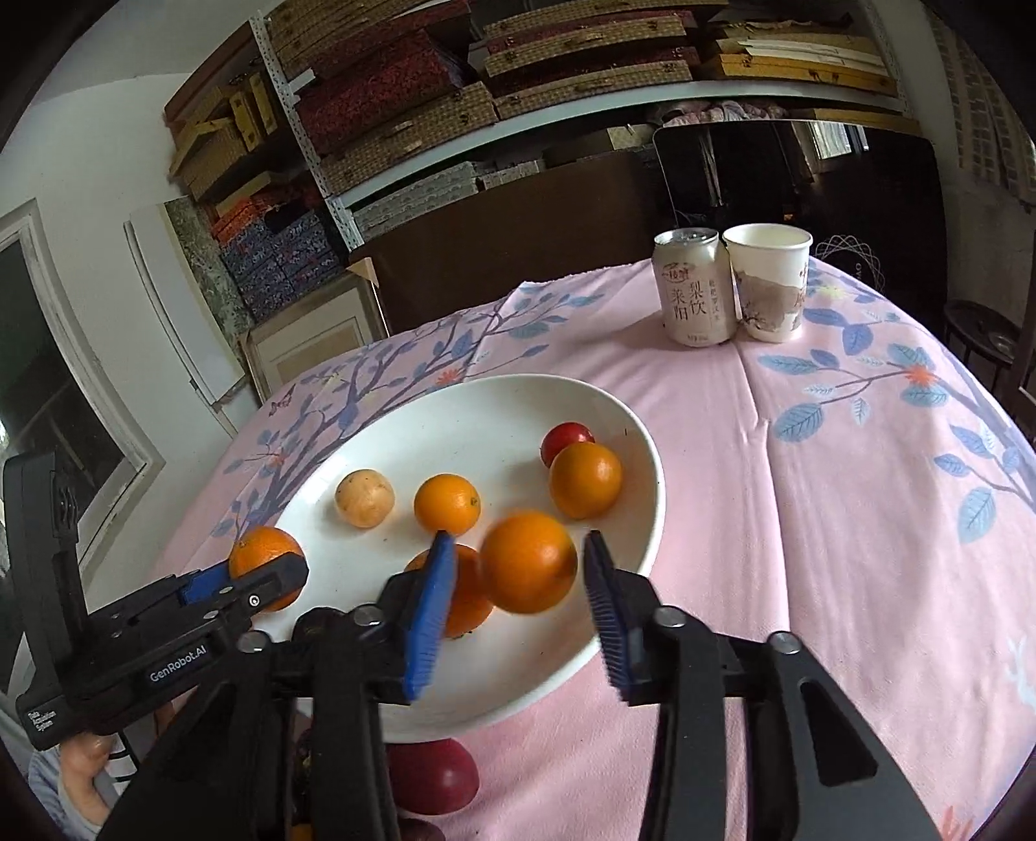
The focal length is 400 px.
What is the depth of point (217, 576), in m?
0.17
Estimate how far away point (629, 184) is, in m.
0.83
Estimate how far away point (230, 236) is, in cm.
107.9
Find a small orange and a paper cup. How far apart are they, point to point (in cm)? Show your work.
Small orange: at (447, 503), depth ≈ 20.9 cm
Paper cup: at (768, 255), depth ≈ 21.8 cm
Difference in the image plane ≈ 26.8 cm
Depth difference = 21.8 − 20.9 = 0.9 cm
Total distance = √(difference in the image plane² + depth difference²) = √(26.8² + 0.9²) = 26.8 cm
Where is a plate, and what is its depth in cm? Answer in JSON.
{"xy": [484, 430], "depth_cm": 29.2}
